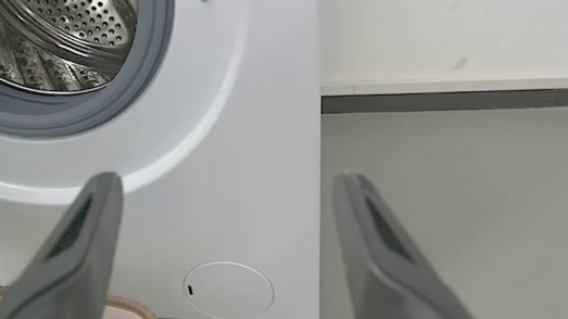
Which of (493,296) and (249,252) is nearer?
(249,252)

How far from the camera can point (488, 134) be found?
109.7 centimetres

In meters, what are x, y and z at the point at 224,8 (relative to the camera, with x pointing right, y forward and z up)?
(-0.054, 0.470, 0.134)

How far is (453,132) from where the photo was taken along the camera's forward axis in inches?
43.66

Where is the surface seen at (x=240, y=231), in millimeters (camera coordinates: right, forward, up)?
(-51, 603, -81)

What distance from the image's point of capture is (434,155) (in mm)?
1048

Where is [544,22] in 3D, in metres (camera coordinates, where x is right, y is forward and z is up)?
(0.485, 1.072, 0.260)

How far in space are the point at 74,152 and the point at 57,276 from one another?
1.716 feet

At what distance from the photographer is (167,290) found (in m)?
0.66

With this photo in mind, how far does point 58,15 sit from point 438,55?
0.73 meters

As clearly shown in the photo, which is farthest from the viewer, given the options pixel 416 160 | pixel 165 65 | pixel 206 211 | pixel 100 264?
pixel 416 160

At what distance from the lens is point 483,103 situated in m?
1.17

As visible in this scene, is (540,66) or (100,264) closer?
(100,264)

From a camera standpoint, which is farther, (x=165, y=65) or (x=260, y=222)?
(x=260, y=222)

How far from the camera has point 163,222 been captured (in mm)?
598

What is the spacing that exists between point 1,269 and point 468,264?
2.136 ft

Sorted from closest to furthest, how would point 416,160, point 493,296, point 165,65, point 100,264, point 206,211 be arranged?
1. point 100,264
2. point 165,65
3. point 206,211
4. point 493,296
5. point 416,160

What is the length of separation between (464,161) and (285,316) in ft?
1.67

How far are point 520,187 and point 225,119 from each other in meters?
0.64

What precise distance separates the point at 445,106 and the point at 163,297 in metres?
0.75

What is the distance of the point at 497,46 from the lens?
1099 mm

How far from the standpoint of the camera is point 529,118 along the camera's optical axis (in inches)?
44.77

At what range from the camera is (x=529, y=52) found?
3.632 feet
